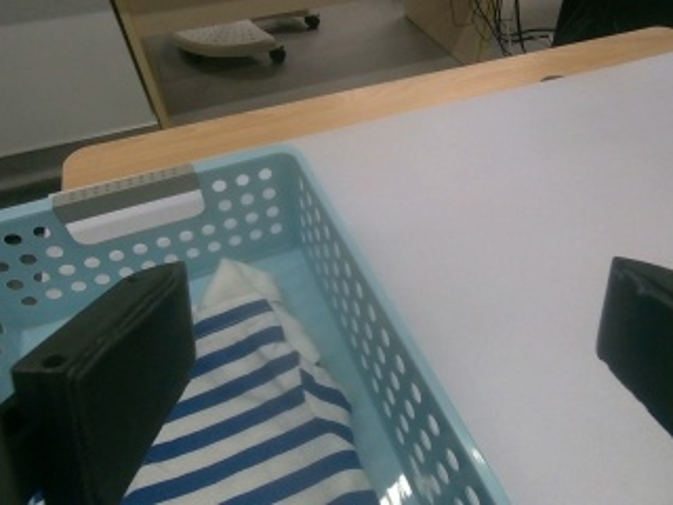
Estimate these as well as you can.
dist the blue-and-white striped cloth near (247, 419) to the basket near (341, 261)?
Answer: About 94 mm.
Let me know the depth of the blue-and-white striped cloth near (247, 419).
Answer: About 233 mm.
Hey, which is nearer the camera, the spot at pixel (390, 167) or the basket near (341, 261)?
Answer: The basket near (341, 261).
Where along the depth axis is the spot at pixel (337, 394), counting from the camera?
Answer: About 241 mm.
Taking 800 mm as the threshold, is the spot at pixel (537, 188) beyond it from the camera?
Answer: No.
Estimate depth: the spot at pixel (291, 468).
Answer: About 216 mm.
